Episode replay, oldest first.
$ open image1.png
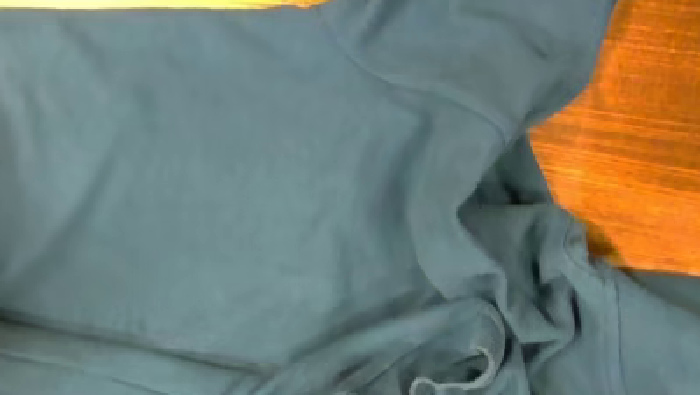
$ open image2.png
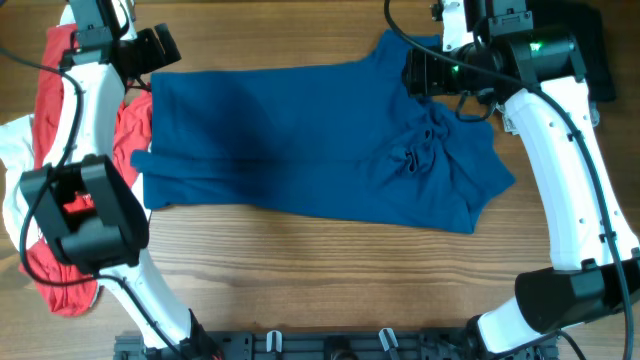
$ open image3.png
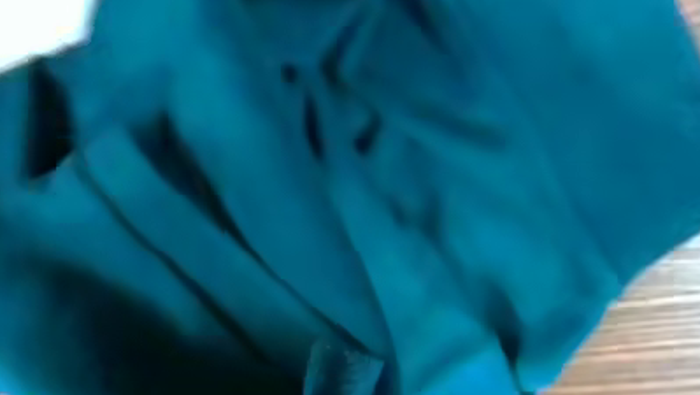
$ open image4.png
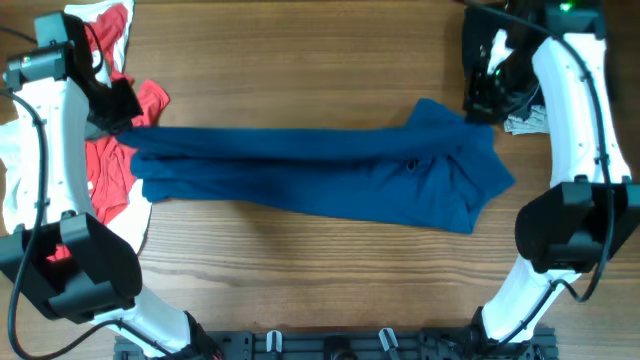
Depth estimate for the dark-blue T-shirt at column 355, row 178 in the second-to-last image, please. 23.7 cm
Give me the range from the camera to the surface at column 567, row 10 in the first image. 35.3 cm
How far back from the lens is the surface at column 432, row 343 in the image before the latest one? 26.1 cm
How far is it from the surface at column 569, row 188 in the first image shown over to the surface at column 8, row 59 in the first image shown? 40.0 cm
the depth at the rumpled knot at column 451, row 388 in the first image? 30.5 cm
